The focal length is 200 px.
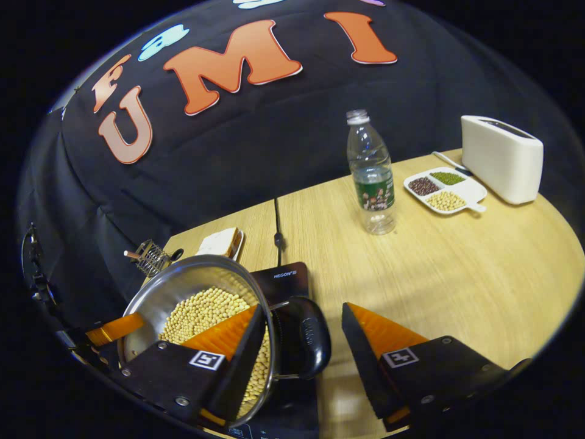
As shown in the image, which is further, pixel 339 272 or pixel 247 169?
pixel 247 169

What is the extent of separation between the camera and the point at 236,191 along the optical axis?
598 millimetres

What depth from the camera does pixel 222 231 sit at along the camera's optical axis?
16.41 inches

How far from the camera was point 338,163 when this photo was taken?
0.57 meters

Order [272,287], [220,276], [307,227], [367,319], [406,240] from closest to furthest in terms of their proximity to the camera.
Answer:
1. [367,319]
2. [220,276]
3. [272,287]
4. [406,240]
5. [307,227]

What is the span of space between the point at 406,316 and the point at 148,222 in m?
0.83

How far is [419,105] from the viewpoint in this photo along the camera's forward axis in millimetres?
422

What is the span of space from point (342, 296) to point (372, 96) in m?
0.58

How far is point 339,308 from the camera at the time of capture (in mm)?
229

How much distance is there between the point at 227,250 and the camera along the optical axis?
0.35m

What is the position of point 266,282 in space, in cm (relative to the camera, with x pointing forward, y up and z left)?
(24.8, -9.6, 3.5)

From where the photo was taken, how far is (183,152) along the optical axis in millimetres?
491

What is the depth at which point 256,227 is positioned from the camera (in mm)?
464

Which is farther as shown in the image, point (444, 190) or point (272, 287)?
point (444, 190)

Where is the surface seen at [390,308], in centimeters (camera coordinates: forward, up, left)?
(19.8, -12.6, -12.1)

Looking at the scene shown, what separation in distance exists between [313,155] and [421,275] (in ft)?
1.53

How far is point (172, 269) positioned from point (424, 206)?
1.445ft

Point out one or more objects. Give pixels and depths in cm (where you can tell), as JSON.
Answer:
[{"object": "cooktop", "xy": [284, 278], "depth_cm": 24.5}, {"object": "pot", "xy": [177, 286], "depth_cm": 22.4}, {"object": "water bottle", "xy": [370, 174]}, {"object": "white toaster", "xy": [500, 158]}, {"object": "black cable", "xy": [276, 225]}]
